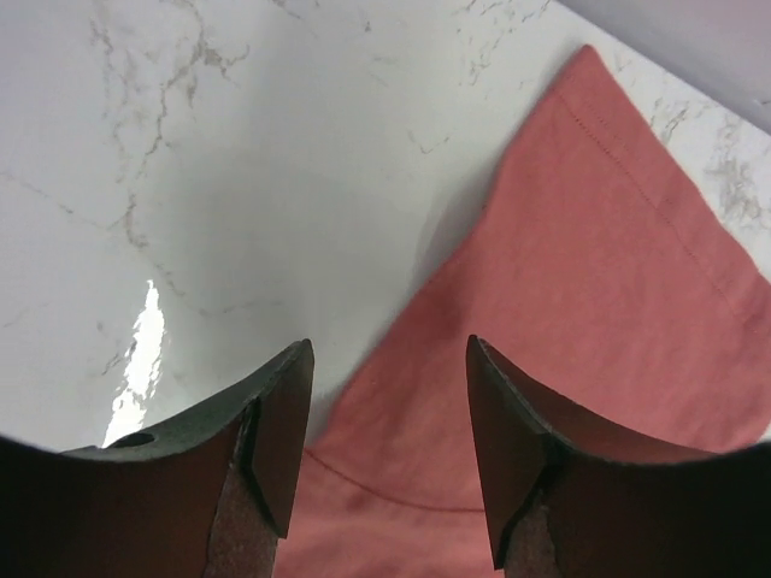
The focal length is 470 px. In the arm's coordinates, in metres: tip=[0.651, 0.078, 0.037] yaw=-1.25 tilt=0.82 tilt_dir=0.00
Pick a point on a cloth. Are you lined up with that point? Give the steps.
Cloth: pixel (598, 271)
Going straight down, the gripper lands at: (373, 340)
Gap right in the picture ≈ 0.094 m
Gap up in the picture ≈ 0.022 m
Picture right, in the arm's axes = (cos(yaw), sin(yaw)) = (cos(-1.25), sin(-1.25)) = (0.315, -0.949)
Picture up, in the arm's axes = (-sin(yaw), cos(yaw)) = (0.949, 0.315)
Move = gap right × picture right + gap up × picture up = 0.094 × (0.315, -0.949) + 0.022 × (0.949, 0.315) = (0.050, -0.082) m
New position = tip + move = (0.651, 0.078) + (0.050, -0.082) = (0.701, -0.004) m
Distance to move = √(0.050² + (-0.082)²) = 0.096 m
Lined up (within 0.02 m)? 0.096 ≥ 0.02, so no
